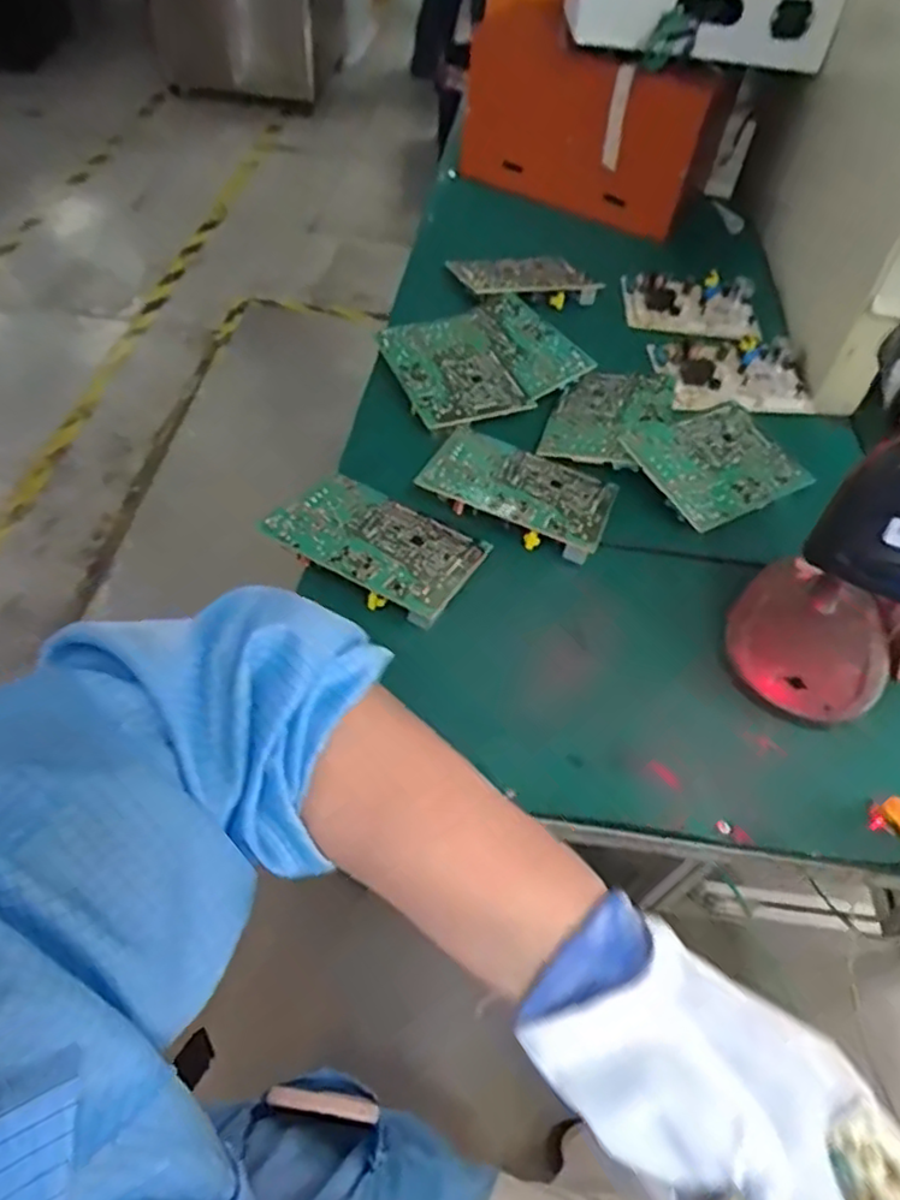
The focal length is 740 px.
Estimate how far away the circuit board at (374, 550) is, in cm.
52.8
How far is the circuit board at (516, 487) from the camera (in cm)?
56.8
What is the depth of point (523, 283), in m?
0.764
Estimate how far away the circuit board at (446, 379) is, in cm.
65.6
